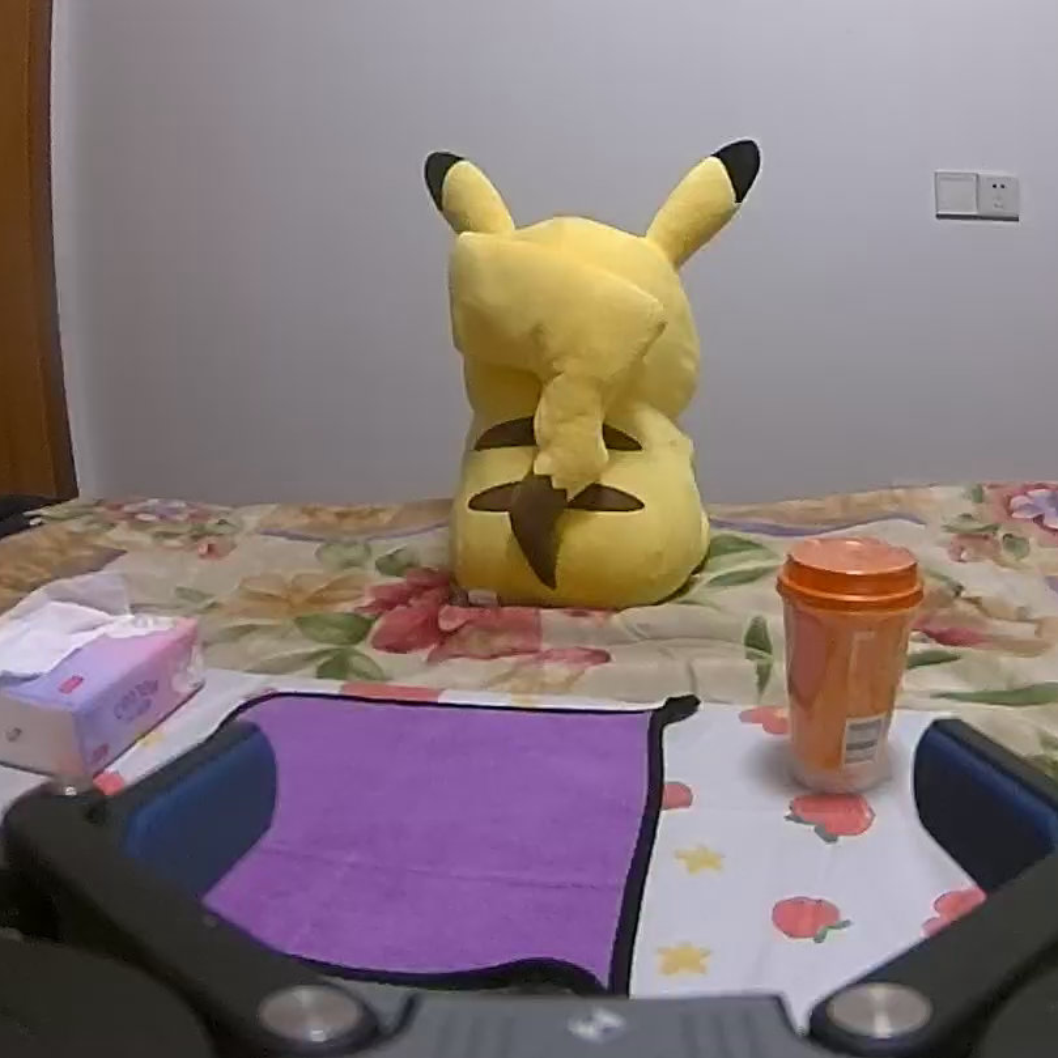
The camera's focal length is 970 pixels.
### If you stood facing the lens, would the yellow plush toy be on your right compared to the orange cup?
yes

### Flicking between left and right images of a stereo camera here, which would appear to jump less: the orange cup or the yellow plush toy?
the yellow plush toy

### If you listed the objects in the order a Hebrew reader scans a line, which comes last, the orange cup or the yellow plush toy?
the yellow plush toy

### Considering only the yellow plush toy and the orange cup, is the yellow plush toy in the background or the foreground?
the background

